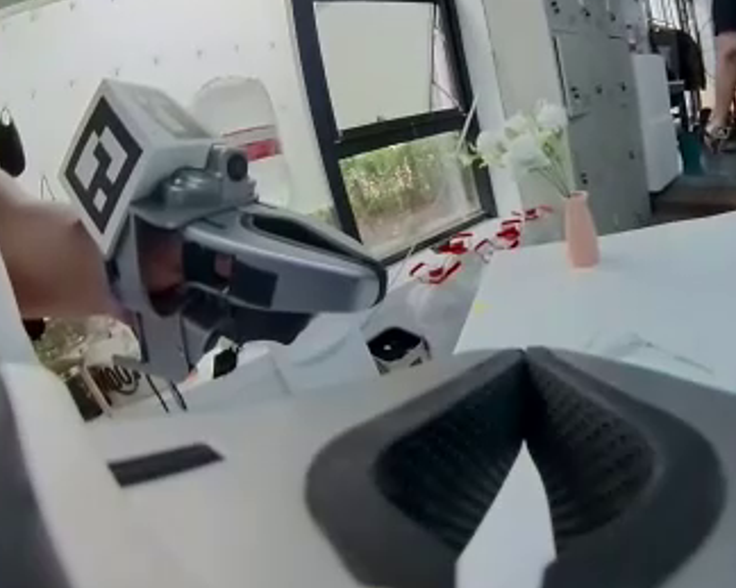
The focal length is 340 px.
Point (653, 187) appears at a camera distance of 1.69 m.
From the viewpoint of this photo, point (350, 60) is 1.60 m away.
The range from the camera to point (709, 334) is 0.28 m.
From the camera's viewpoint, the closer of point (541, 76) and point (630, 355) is point (630, 355).
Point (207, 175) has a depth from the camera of 0.23 m.
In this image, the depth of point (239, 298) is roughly 0.21 m.
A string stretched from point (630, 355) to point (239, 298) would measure 0.35 m.
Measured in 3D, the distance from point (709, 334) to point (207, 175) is 0.51 m.
